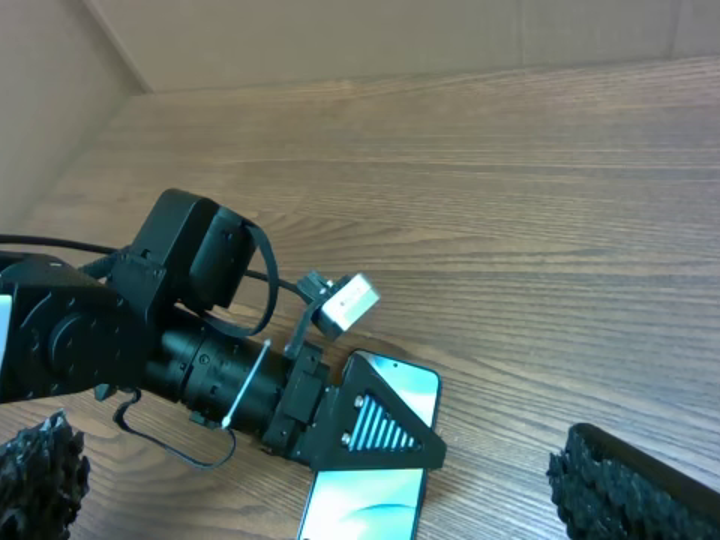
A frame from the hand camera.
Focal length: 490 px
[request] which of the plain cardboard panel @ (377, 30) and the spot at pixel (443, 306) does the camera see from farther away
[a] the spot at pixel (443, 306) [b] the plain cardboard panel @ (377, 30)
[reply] b
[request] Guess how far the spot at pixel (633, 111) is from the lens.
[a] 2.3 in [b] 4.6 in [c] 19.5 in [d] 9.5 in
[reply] c
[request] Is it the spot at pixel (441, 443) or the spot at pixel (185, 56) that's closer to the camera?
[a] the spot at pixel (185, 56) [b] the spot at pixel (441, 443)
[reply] b
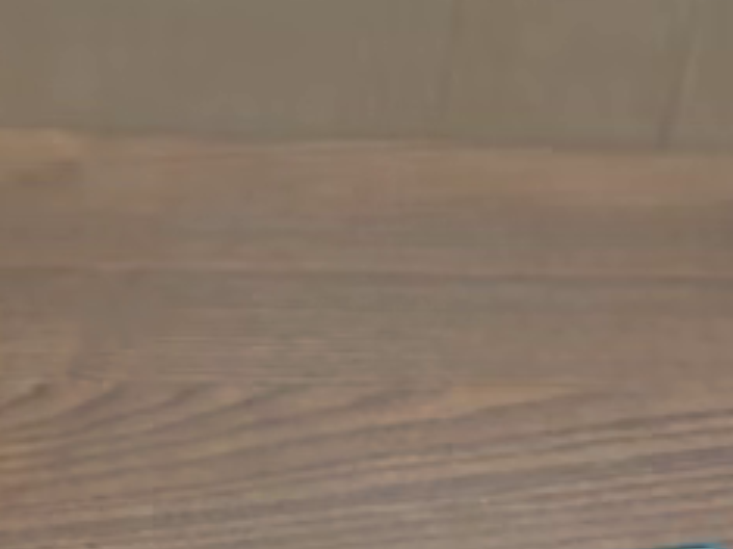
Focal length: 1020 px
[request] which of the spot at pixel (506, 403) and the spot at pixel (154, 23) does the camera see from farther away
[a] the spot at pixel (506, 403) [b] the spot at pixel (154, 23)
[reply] b
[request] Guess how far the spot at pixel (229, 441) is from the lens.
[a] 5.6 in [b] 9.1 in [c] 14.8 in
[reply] c
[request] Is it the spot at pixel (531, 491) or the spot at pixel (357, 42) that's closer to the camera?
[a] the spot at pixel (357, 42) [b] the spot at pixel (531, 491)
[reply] b
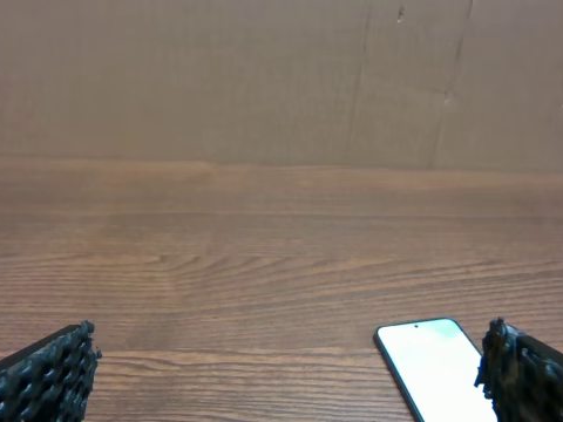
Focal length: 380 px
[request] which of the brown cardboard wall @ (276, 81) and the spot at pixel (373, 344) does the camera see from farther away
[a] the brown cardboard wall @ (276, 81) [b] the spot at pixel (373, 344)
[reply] a
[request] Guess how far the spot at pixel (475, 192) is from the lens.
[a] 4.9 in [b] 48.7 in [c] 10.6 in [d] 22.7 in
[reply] d
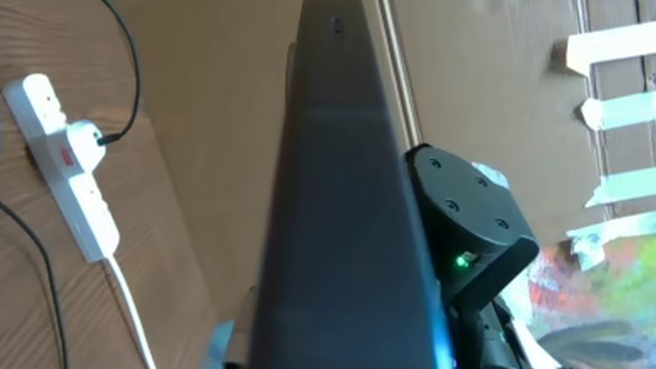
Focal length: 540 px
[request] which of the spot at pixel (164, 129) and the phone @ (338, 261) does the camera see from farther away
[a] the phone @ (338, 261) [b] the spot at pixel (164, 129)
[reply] b
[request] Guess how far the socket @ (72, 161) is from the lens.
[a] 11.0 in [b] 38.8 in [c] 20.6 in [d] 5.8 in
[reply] c
